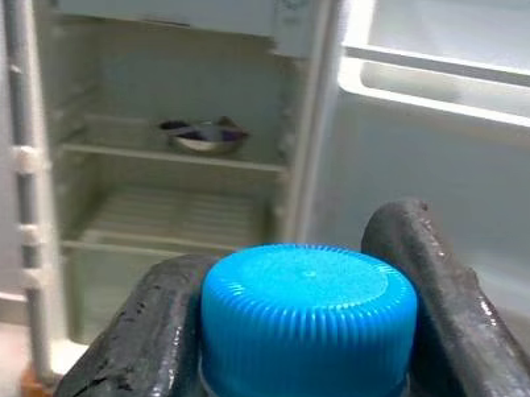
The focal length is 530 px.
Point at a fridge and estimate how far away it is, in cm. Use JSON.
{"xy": [483, 74], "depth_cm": 53.4}
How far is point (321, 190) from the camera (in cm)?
65.8
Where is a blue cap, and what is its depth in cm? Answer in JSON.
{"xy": [310, 325], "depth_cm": 6.5}
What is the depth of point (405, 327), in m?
0.07
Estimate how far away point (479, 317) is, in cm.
6.8
